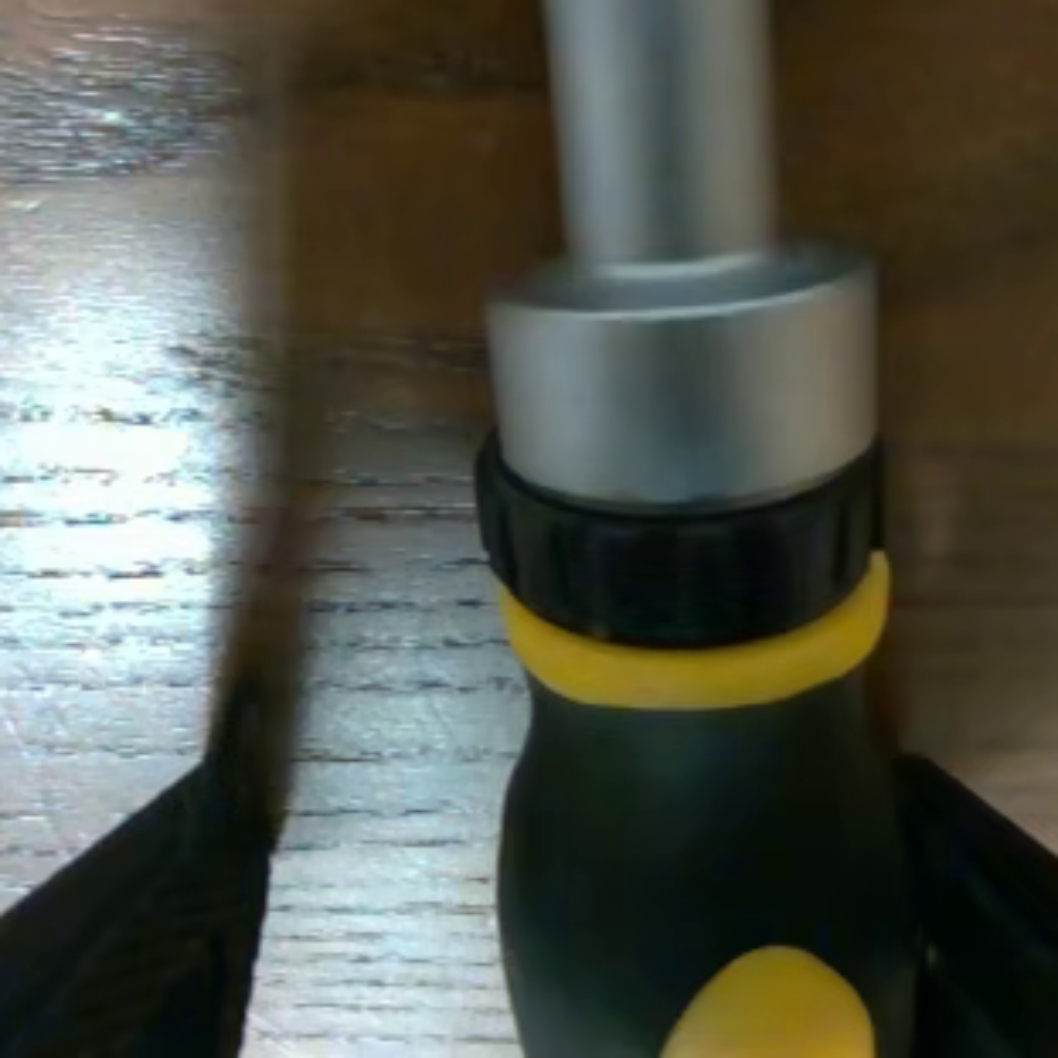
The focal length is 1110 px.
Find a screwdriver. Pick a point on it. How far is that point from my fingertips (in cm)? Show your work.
Where the fingertips would meet: pixel (555, 846), depth: about 9.5 cm
Screwdriver: pixel (709, 927), depth: about 6.5 cm
Forward = object depth - fingertip depth = 6.5 - 9.5 = -3.0 cm
Right of the fingertips: about 0.9 cm
Down from the fingertips: about -0.6 cm
Straight-line distance = sqrt(forward^2 + right^2 + down^2) = sqrt((-3.0)^2 + 0.9^2 + (-0.6)^2) = 3.2 cm
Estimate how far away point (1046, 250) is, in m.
0.075
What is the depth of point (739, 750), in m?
0.064
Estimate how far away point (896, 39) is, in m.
0.068
